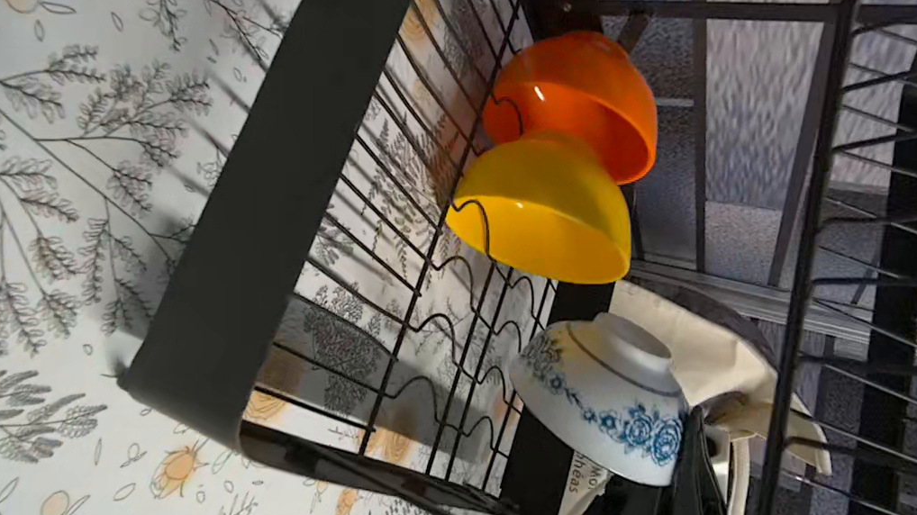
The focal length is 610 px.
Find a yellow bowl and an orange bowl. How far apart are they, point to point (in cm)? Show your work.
Yellow bowl: at (536, 194), depth ≈ 31.4 cm
Orange bowl: at (572, 85), depth ≈ 33.3 cm
Difference in the image plane ≈ 6.1 cm
Depth difference = 33.3 - 31.4 = 1.9 cm
Distance = √(difference in the image plane² + depth difference²) = √(6.1² + 1.9²) = 6.4 cm
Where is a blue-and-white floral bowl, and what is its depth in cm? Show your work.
Location: (590, 374)
Opposite edges: (573, 447), (651, 335)
Span in the image = √((651 - 573)² + (447 - 335)²) = 136 px
True span ≈ 7.8 cm
Depth = focal length × true span / span in the image = 610 × 7.8 / 136 = 35.0 cm
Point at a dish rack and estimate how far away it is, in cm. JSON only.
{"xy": [331, 340], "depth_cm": 31.2}
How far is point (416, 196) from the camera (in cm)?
36.0
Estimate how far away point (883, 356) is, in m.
0.283
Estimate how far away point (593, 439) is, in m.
0.325
